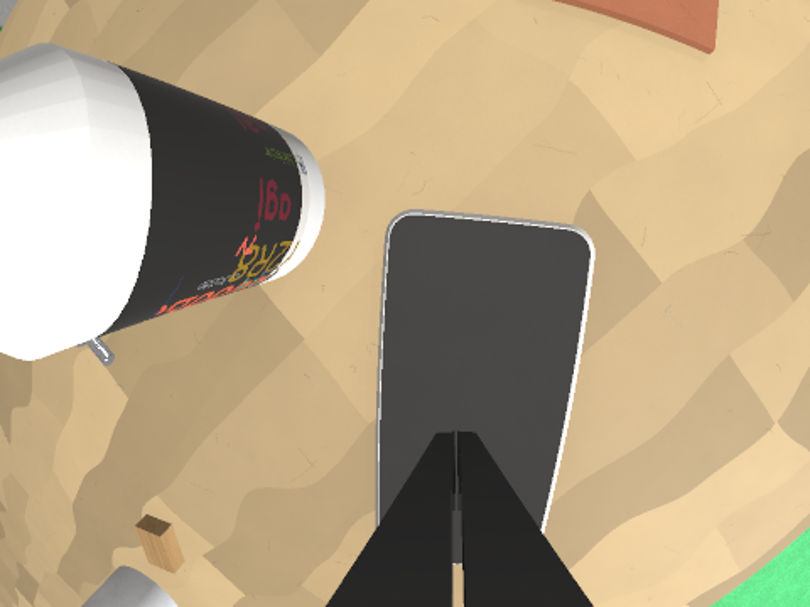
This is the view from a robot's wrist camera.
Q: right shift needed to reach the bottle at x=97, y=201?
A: no
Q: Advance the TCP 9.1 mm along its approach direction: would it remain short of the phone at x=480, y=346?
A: yes
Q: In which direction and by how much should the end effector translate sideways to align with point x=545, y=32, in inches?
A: The sideways correction needed to align the end effector with point x=545, y=32 is 1.3 in right.
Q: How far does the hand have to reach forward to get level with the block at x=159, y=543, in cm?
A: The approach-axis offset between the TCP and the block at x=159, y=543 is 2.6 cm.
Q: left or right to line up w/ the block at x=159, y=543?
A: From the hand's current position, the block at x=159, y=543 is to the left.
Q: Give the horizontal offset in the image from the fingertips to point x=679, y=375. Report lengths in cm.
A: I need to move sideways to line up with point x=679, y=375, and the move is 8.9 cm right.
